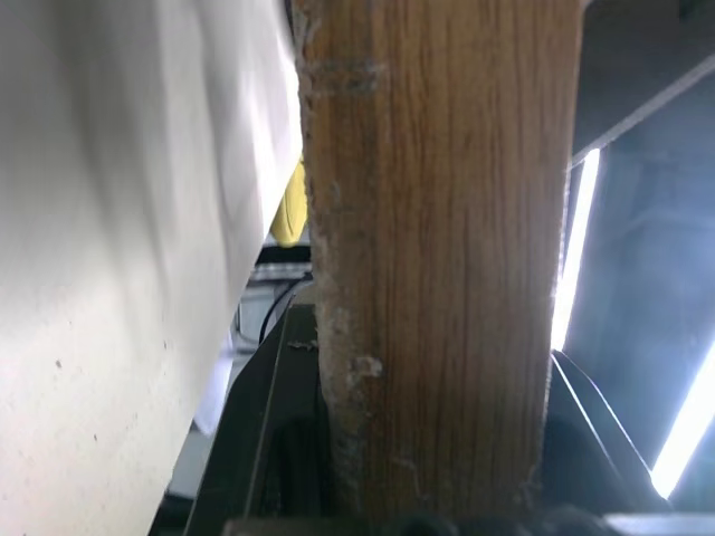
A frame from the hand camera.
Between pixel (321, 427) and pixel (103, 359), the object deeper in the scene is pixel (103, 359).
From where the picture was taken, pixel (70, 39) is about 4.4 in away.
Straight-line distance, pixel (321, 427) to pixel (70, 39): 4.7 in.
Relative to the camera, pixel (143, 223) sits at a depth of 6.3 in.
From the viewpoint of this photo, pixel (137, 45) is 5.8 in away.
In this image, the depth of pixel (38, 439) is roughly 4.7 in.
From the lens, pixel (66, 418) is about 5.1 in away.
